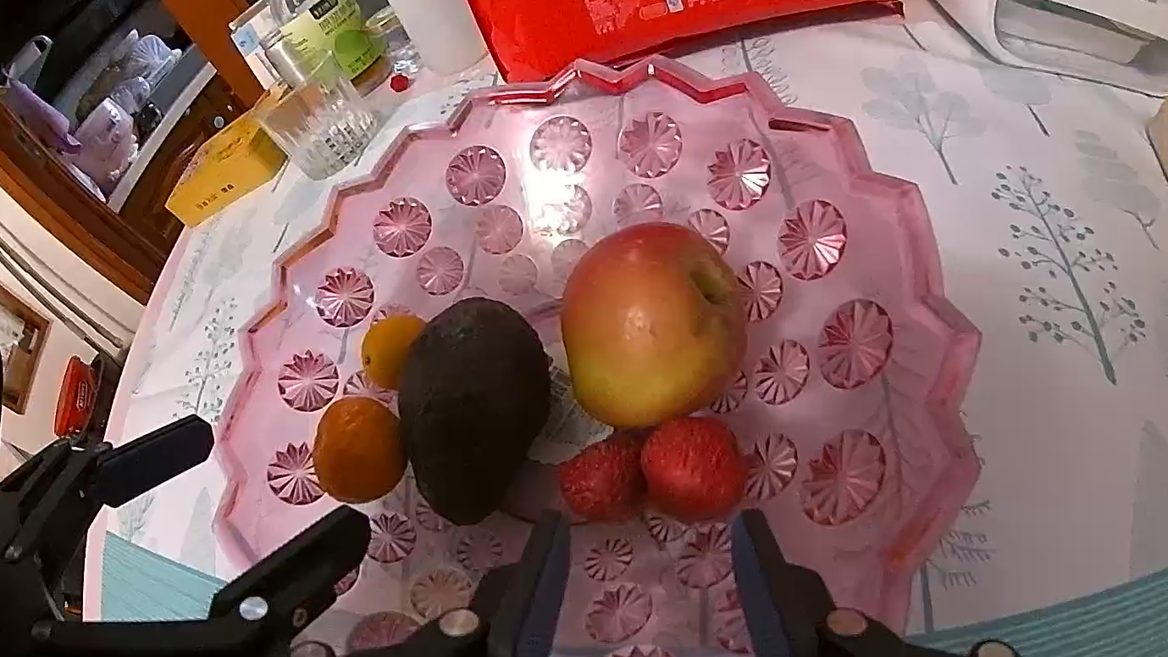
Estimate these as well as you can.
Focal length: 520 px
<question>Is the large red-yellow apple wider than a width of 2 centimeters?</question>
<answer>Yes</answer>
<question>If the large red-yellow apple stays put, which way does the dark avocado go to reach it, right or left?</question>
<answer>Right</answer>
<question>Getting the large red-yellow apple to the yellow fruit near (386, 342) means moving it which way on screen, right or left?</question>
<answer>Left</answer>
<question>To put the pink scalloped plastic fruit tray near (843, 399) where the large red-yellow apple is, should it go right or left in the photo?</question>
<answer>Left</answer>
